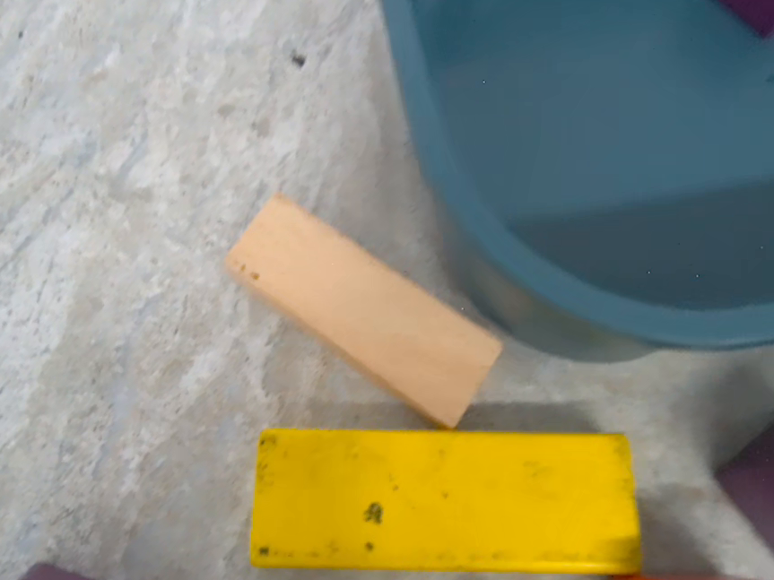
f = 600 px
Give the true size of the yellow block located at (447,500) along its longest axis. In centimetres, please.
8.8 centimeters
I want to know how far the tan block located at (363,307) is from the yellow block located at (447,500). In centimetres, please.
4.9 centimeters
